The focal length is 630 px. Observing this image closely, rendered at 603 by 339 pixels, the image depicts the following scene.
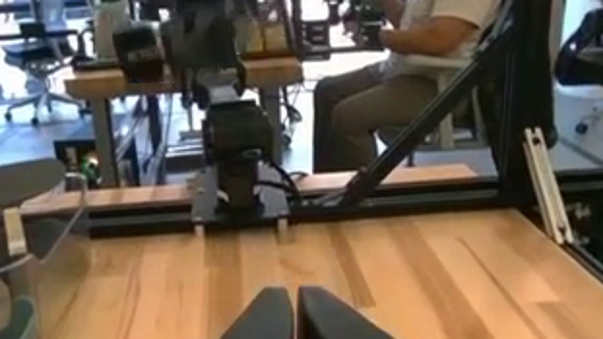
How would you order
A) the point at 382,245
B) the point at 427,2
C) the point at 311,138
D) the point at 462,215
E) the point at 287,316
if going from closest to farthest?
1. the point at 287,316
2. the point at 382,245
3. the point at 462,215
4. the point at 427,2
5. the point at 311,138

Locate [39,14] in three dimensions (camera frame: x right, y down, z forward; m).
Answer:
(-1.791, -1.061, 4.192)

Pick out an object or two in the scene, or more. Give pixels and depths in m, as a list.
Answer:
- person (431, 8): 2.323 m

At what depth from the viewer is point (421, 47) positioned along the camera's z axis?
2283 millimetres

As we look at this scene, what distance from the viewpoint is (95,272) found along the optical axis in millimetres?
715

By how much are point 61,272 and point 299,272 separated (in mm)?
257

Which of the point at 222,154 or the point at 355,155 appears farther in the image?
the point at 355,155

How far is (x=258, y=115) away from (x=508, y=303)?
0.356 metres

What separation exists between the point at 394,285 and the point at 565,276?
0.581 ft

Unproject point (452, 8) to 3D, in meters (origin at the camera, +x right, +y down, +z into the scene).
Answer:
(0.508, -0.546, 2.232)

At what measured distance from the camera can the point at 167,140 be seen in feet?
10.126

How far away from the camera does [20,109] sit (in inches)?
175.89

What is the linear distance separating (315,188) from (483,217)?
22.7cm

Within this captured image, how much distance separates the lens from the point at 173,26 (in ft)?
2.050

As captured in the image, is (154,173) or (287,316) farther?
(154,173)

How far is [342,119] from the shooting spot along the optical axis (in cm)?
259.3

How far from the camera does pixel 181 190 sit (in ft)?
3.010

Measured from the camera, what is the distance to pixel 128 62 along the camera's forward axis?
654 mm
